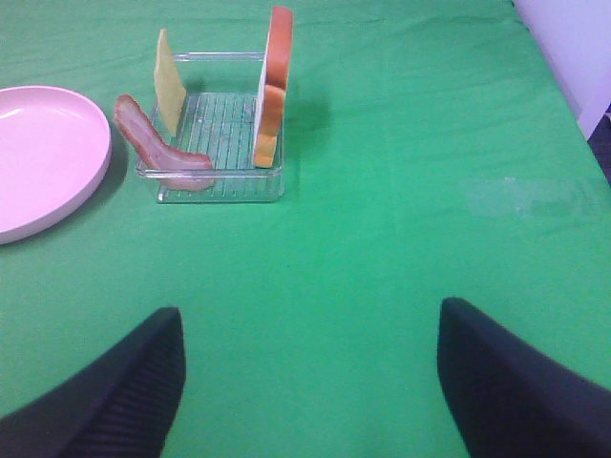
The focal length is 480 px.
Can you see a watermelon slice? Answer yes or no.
No.
Point to the round pink plate, then give the depth in centimetres.
(43,157), 48.4 centimeters
Find a bread slice and give the pixel.
(274,86)
